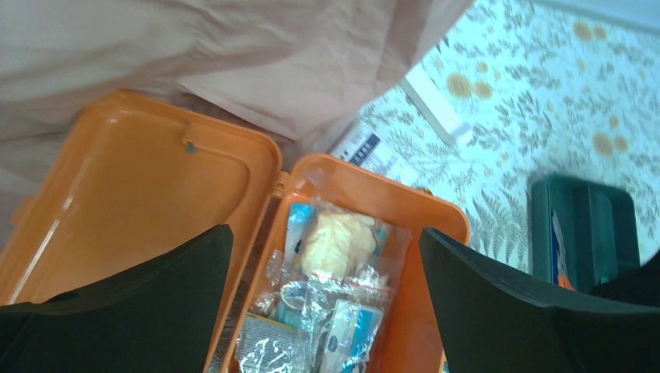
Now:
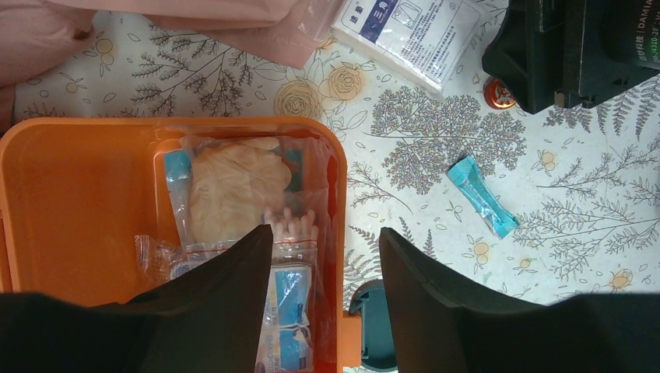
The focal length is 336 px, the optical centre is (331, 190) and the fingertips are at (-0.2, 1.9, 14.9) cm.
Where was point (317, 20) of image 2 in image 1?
[322, 149]
